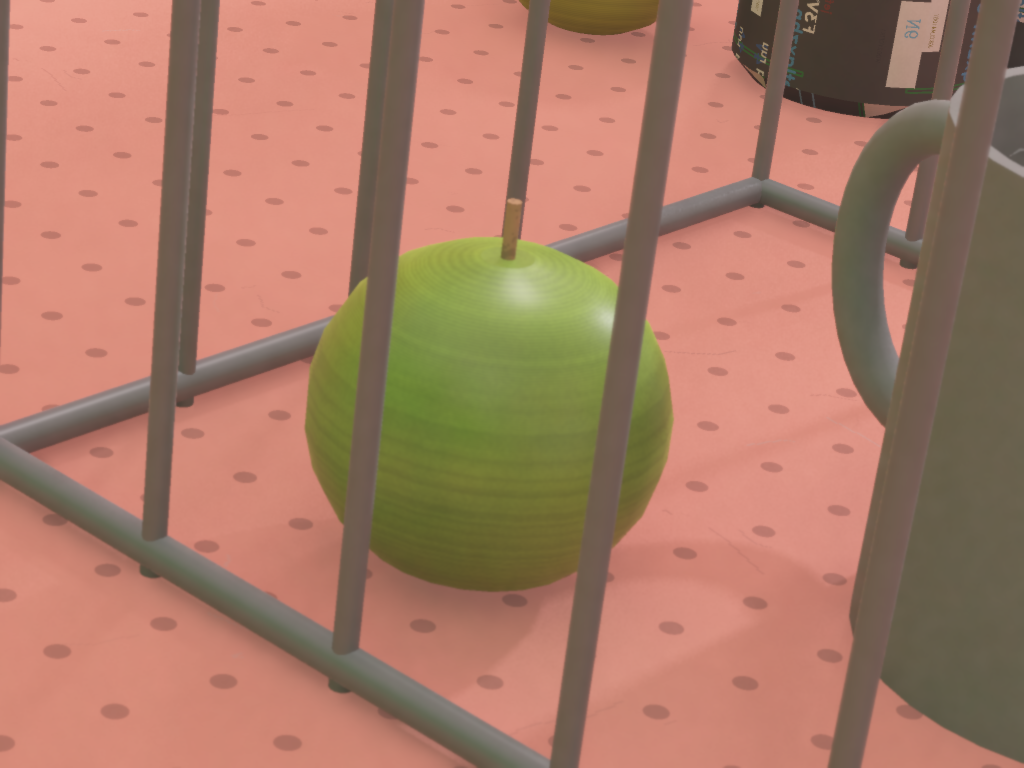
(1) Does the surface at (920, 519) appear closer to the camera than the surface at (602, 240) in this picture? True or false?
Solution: True.
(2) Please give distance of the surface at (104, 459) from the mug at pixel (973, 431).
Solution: 16.4 cm.
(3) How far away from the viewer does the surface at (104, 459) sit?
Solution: 45.9 cm.
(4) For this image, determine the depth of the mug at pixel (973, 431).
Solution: 39.0 cm.
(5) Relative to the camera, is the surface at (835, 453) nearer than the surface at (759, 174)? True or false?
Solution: True.
